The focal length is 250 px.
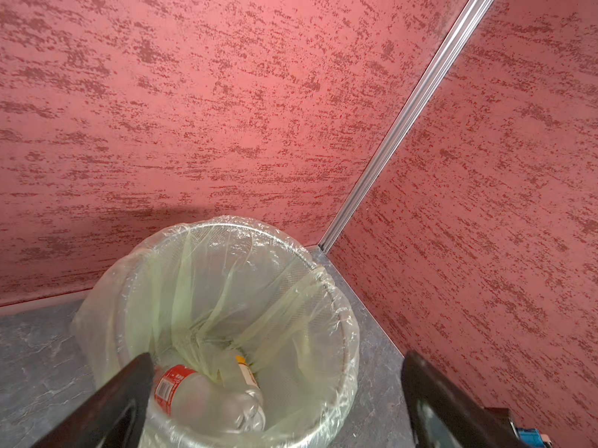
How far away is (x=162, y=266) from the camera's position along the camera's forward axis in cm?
30.4

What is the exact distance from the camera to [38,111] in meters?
0.272

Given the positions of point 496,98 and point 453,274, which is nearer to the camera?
point 496,98

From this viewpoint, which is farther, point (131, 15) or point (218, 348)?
point (218, 348)

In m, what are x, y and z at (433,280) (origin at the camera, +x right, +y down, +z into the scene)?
(0.359, 0.142, 0.719)

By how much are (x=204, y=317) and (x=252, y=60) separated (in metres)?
0.415

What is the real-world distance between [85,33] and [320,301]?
1.355 ft

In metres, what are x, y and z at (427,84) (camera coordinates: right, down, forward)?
(0.316, -0.327, 0.662)

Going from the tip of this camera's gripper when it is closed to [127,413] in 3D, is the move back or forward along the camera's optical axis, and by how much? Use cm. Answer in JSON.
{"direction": "back", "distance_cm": 1.9}

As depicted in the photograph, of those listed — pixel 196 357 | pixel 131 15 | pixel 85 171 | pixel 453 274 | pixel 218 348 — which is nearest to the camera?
pixel 131 15

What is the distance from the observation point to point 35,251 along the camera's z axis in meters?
0.377

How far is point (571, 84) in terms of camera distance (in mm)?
515

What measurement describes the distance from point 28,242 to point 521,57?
0.968 meters

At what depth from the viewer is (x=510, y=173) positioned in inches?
23.09

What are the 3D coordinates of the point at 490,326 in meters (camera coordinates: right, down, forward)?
(0.446, 0.224, 0.637)

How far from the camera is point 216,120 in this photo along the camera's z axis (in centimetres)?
40.8

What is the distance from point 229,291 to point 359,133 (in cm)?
48.6

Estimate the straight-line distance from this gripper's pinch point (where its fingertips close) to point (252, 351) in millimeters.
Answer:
437

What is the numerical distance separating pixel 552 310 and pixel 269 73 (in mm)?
701

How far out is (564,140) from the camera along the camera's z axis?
528 mm

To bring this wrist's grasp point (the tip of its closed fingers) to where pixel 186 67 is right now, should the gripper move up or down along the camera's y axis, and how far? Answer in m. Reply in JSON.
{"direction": "up", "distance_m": 0.252}

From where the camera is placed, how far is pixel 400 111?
70.8 cm

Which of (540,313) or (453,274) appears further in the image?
(453,274)

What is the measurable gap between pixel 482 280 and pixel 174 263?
2.230 ft

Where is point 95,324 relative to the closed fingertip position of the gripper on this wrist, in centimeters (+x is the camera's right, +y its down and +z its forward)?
(-16.5, 3.0, 10.7)

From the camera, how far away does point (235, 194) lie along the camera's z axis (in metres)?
0.547

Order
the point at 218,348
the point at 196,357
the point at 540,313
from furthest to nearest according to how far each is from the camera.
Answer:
the point at 540,313
the point at 218,348
the point at 196,357
